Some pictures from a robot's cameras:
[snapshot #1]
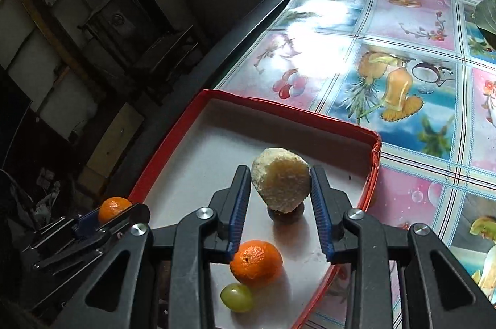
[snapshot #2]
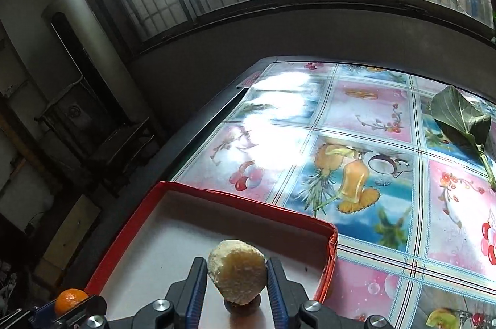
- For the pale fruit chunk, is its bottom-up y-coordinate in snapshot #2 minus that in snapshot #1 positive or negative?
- negative
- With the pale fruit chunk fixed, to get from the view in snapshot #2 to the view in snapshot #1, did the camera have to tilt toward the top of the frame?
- no
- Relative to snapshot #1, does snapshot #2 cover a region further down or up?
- up
